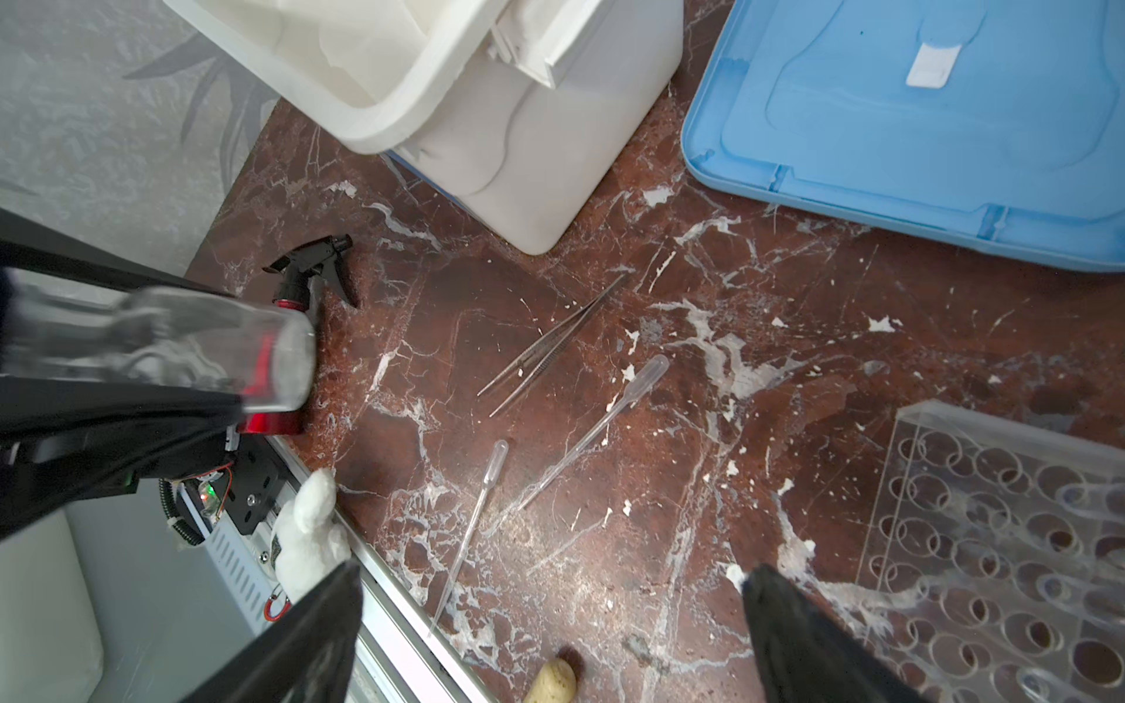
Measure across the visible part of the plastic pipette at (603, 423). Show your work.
Physical span ≈ 12.8 cm
Opposite edges: (535, 497), (666, 357)
Span in the image = √((666 - 535)² + (497 - 357)²) = 192 px
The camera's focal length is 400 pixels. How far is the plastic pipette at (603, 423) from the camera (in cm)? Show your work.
Distance = focal length × physical span / span in the image = 400 × 12.8 / 192 = 26.7 cm
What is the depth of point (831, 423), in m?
0.222
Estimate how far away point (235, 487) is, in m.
0.389
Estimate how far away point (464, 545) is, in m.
0.290
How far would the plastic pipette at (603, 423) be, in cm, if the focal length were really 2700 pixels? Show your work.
Distance = focal length × physical span / span in the image = 2700 × 12.8 / 192 = 180.0 cm
